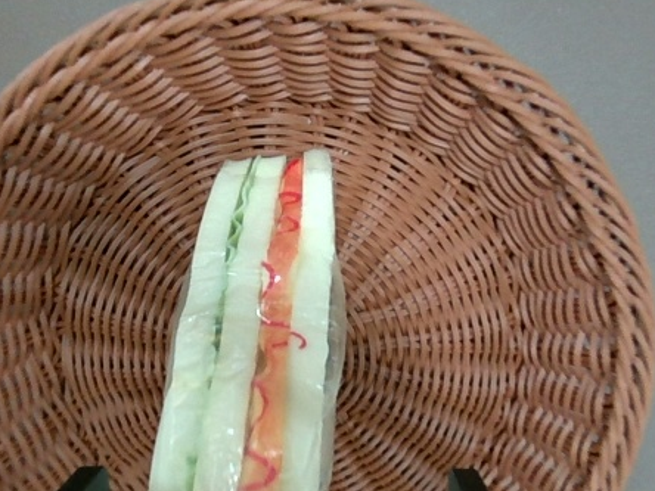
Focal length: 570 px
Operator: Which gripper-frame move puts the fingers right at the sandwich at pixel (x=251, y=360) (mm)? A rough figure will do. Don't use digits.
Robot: left by eleven millimetres, up by twenty-nine millimetres, forward by eighteen millimetres
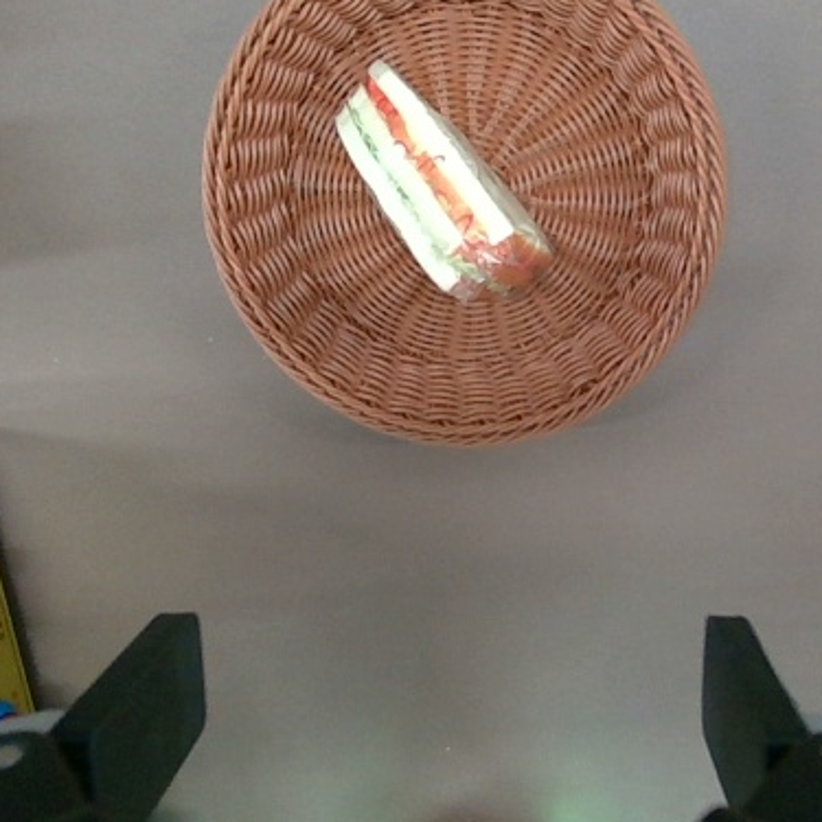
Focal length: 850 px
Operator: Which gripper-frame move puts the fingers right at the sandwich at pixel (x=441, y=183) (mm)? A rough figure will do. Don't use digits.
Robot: left by twenty-seven millimetres, up by ninety-four millimetres, forward by two hundred eighty-five millimetres
